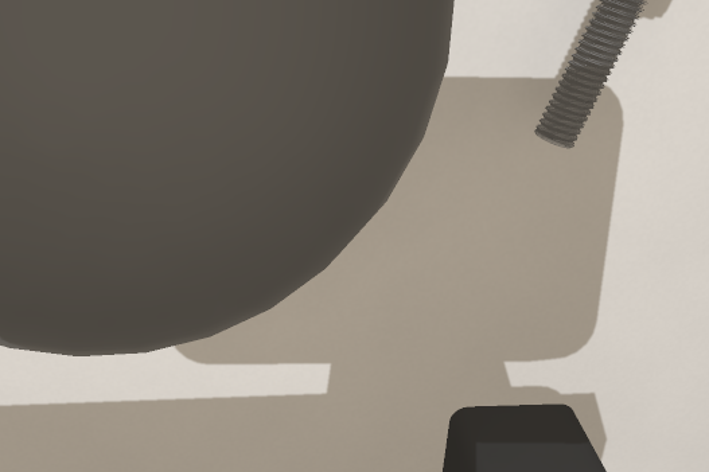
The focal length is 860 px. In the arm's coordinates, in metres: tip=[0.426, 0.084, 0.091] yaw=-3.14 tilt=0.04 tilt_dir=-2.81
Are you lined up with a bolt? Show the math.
Bolt: pixel (612, 31)
Going straight down, the gripper lands at: (117, 247)
Gap right in the picture ~ 0.067 m
Gap up in the picture ~ 0.034 m
Picture right, in the arm's axes = (cos(yaw), sin(yaw)) = (cos(-3.14), sin(-3.14)) = (-1.000, -0.002)
Picture up, in the arm's axes = (-sin(yaw), cos(yaw)) = (0.002, -1.000)
Move = gap right * picture right + gap up * picture up = 0.067 * (-1.000, -0.002) + 0.034 * (0.002, -1.000) = (-0.067, -0.034) m
New position = tip + move = (0.426, 0.084) + (-0.067, -0.034) = (0.359, 0.050) m
Length of the move = sqrt((-0.067)**2 + (-0.034)**2) = 0.075 m
Lined up (within 0.02 m)? 0.075 >= 0.02, so no
